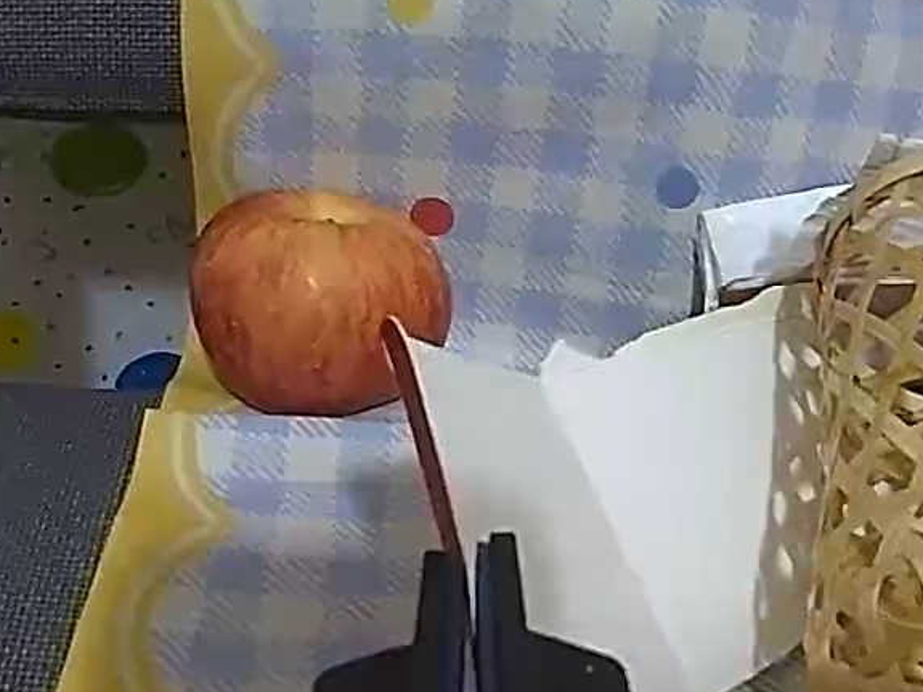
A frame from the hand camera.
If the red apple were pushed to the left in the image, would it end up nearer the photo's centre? No.
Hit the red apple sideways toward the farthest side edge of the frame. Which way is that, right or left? Right.
